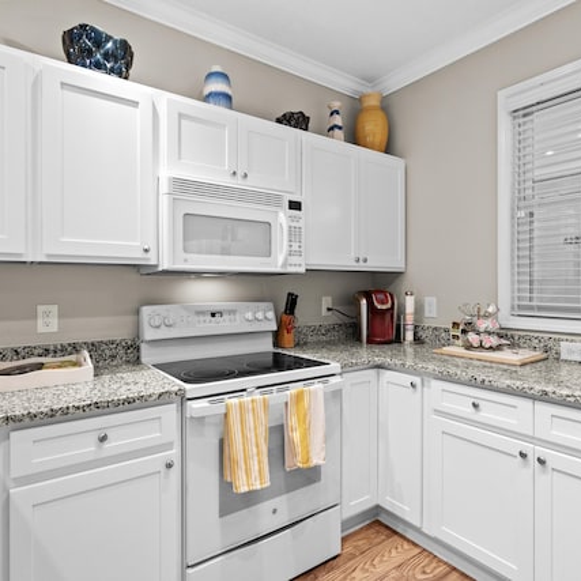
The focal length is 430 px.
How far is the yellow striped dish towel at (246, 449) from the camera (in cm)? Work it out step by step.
Opposite edges: (246, 396), (247, 492)
Real span ≈ 36.0 cm
Apparent span = sqrt((247 - 246)^2 + (492 - 396)^2) = 96 px
Depth = focal length * real span / apparent span = 430 * 36.0 / 96 = 161.2 cm
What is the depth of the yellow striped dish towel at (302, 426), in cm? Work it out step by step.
Opposite edges: (304, 386), (304, 469)
Real span ≈ 34.2 cm
Apparent span = 469 - 386 = 83 px
Depth = focal length * real span / apparent span = 430 * 34.2 / 83 = 177.2 cm
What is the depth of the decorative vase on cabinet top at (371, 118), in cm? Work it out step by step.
Opposite edges: (372, 91), (372, 150)
Real span ≈ 38.2 cm
Apparent span = 150 - 91 = 59 px
Depth = focal length * real span / apparent span = 430 * 38.2 / 59 = 278.4 cm
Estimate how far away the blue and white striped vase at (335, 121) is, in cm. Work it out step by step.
Opposite edges: (336, 101), (336, 139)
Real span ≈ 23.7 cm
Apparent span = 139 - 101 = 38 px
Depth = focal length * real span / apparent span = 430 * 23.7 / 38 = 268.2 cm
